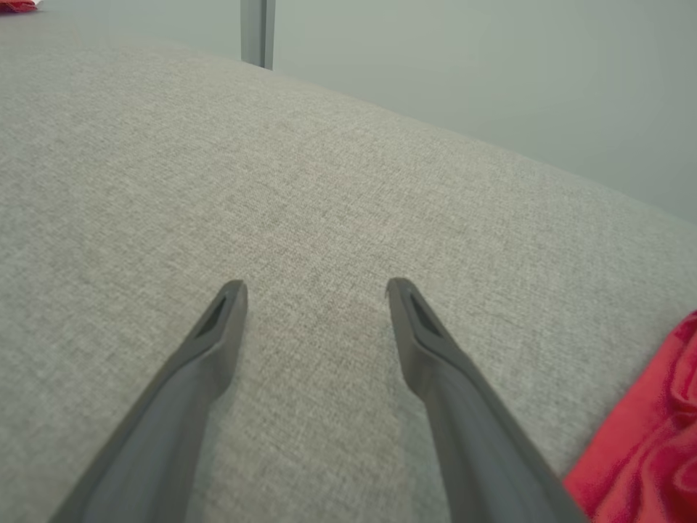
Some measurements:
camera-to-point at x=68, y=384 distance - 8 cm
estimated depth of the point at x=48, y=131 - 15 cm
nearest pick (the point at x=339, y=156, the point at x=687, y=418) - The point at x=687, y=418
greater camera distance (the point at x=253, y=408, the point at x=551, y=322) - The point at x=551, y=322
direct distance the point at x=253, y=408–the point at x=59, y=94 - 20 cm
3D distance between the point at x=339, y=156 and the point at x=687, y=418 - 15 cm
range to the point at x=59, y=94 - 17 cm
distance between the point at x=48, y=131 and the point at x=68, y=384 - 13 cm
